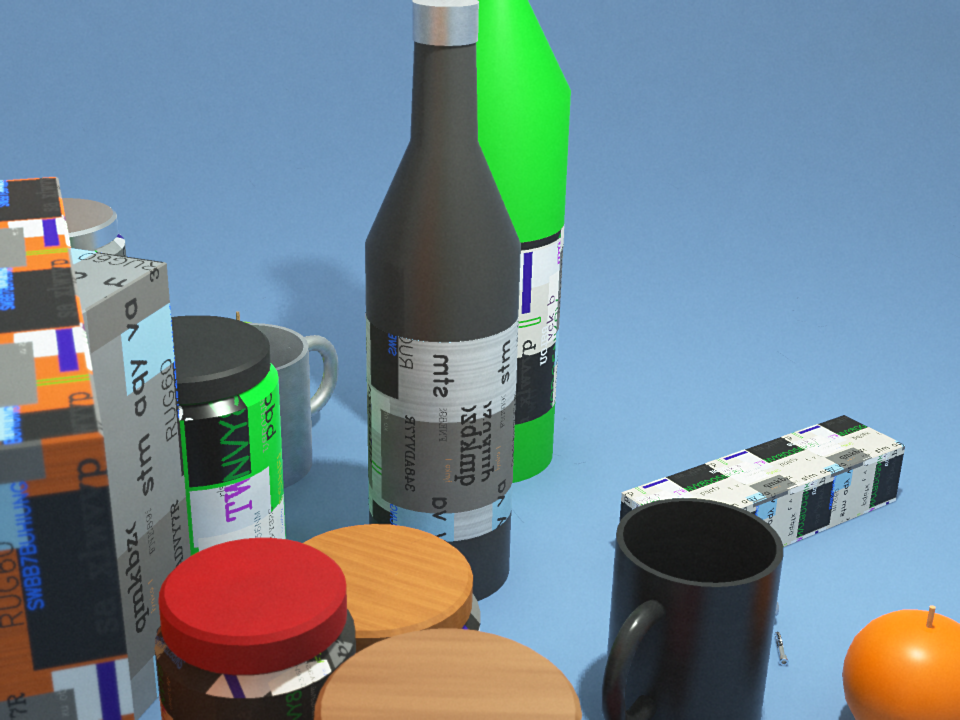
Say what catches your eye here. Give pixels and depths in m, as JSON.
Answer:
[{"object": "mug", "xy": [691, 621], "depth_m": 0.548}, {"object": "bottle", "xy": [444, 316], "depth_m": 0.609}]

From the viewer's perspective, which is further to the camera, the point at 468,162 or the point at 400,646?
the point at 468,162

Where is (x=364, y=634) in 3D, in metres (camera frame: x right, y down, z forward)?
(-0.044, 0.104, 0.494)

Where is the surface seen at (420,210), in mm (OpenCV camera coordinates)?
(-27, -69, 601)

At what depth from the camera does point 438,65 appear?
584 millimetres

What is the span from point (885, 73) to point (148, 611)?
1.645 m

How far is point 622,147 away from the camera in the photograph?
1.523 m

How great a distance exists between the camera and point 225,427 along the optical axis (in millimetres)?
632

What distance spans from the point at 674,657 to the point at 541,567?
0.163 m

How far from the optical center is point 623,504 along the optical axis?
2.338ft

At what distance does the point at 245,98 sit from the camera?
5.603 feet

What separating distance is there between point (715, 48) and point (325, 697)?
1.863 metres

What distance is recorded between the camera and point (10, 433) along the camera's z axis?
257mm

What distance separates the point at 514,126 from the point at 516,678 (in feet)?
1.252

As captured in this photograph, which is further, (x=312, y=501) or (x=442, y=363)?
(x=312, y=501)

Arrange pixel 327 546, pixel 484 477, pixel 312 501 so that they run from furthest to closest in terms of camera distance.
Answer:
pixel 312 501 > pixel 484 477 > pixel 327 546

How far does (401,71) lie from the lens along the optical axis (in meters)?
1.882

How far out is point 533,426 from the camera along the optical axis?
788mm
